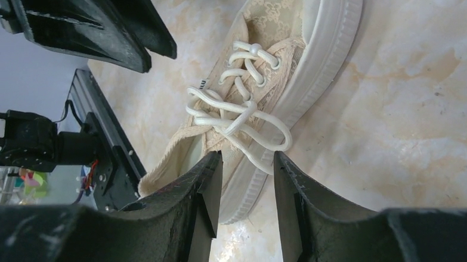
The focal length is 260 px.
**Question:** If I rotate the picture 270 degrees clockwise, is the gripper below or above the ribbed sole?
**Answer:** Below.

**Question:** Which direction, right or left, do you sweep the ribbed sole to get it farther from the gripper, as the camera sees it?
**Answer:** Right.

